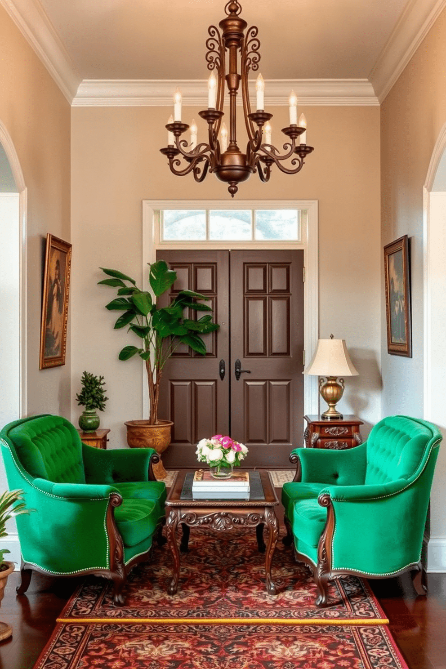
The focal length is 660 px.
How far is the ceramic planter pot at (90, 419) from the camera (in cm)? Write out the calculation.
Endpoints: (89, 409), (88, 432)
Physical span ≈ 19.8 cm
Span in pixels = √((89 − 88)² + (432 − 409)²) = 23 px
Distance = focal length × physical span / span in pixels = 660 × 19.8 / 23 = 568.2 cm
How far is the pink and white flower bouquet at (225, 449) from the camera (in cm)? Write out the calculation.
Endpoints: (196, 451), (248, 451)
Physical span ≈ 31.5 cm
Span in pixels = 248 − 196 = 52 px
Distance = focal length × physical span / span in pixels = 660 × 31.5 / 52 = 399.8 cm
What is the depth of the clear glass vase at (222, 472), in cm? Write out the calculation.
Endpoints: (209, 472), (232, 472)
Physical span ≈ 14.0 cm
Span in pixels = 232 − 209 = 23 px
Distance = focal length × physical span / span in pixels = 660 × 14.0 / 23 = 401.7 cm
